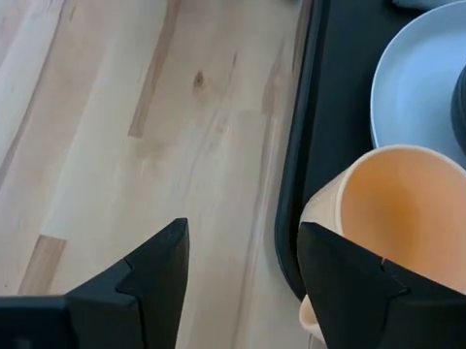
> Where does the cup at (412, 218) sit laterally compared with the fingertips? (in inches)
right 5
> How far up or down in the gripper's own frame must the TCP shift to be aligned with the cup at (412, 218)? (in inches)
down 2
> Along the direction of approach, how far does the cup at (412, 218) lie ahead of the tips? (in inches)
4
